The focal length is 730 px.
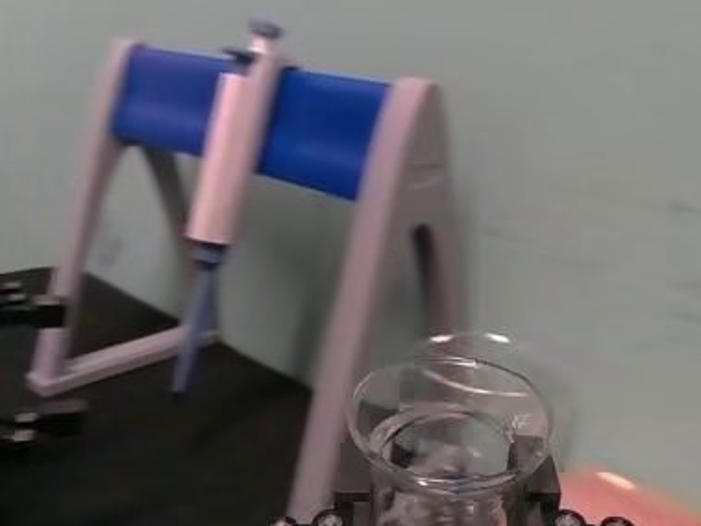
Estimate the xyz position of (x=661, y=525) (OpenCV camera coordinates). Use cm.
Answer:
(17.1, 14.4, 39.2)

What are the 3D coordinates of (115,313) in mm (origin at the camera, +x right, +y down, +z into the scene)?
(-234, 50, 752)

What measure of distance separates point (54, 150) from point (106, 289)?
7.30 inches

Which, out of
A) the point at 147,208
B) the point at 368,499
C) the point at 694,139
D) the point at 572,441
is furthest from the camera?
the point at 147,208

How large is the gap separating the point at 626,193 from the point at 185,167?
0.376 m

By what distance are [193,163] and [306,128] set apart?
0.220m

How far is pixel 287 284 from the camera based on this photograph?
24.82 inches

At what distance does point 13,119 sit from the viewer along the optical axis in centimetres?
91.9

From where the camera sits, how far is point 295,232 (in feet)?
2.015

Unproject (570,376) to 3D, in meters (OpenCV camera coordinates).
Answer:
(0.140, 0.072, 0.456)

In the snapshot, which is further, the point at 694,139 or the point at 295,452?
the point at 295,452

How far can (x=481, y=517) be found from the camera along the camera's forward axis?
0.470ft

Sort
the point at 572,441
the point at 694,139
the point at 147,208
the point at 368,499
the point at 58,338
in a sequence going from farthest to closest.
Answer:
the point at 147,208
the point at 58,338
the point at 572,441
the point at 694,139
the point at 368,499

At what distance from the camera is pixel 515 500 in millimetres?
144

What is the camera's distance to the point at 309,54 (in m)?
0.561

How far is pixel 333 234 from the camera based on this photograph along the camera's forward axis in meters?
0.586

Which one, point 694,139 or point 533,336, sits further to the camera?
point 533,336

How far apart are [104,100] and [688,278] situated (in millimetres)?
427

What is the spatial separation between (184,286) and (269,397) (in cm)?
17.8

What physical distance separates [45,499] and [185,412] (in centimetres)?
12.8

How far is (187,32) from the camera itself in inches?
25.85

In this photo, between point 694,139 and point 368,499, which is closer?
point 368,499

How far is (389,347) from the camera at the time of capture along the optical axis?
1.836 ft
